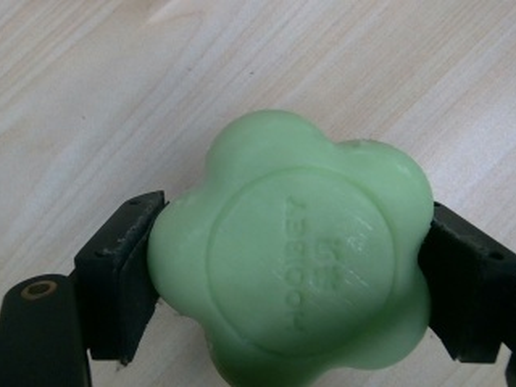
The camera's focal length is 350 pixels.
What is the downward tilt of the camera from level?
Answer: 87°.
